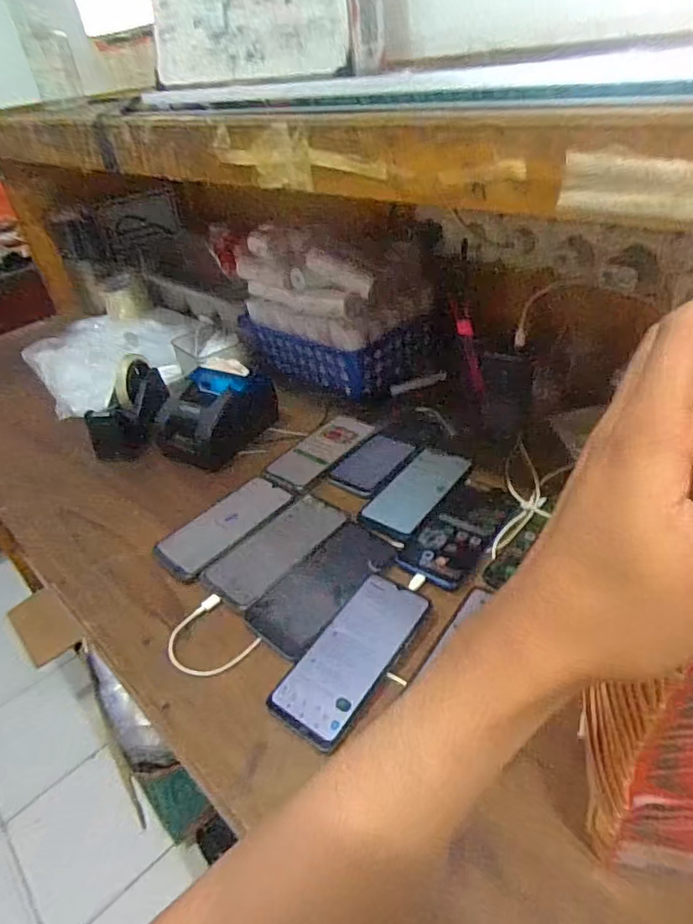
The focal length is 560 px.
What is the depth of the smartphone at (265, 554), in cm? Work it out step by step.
Edges: (221, 598), (331, 507)
True size across the line of sight ≈ 16.2 cm
Size in the image = √((331 - 221)² + (598 - 507)²) = 143 px
Depth = focal length × true size / size in the image = 560 × 16.2 / 143 = 63.4 cm
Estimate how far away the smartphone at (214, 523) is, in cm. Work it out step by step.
Edges: (166, 569), (271, 484)
True size across the line of sight ≈ 16.3 cm
Size in the image = √((271 - 166)² + (569 - 484)²) = 135 px
Depth = focal length × true size / size in the image = 560 × 16.3 / 135 = 67.6 cm
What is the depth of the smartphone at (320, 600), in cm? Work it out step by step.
Edges: (371, 533), (266, 641)
True size across the line of sight ≈ 15.6 cm
Size in the image = √((371 - 266)² + (641 - 533)²) = 151 px
Depth = focal length × true size / size in the image = 560 × 15.6 / 151 = 57.9 cm
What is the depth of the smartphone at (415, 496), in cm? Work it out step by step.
Edges: (449, 454), (379, 531)
True size across the line of sight ≈ 12.6 cm
Size in the image = √((449 - 379)² + (531 - 454)²) = 104 px
Depth = focal length × true size / size in the image = 560 × 12.6 / 104 = 67.8 cm
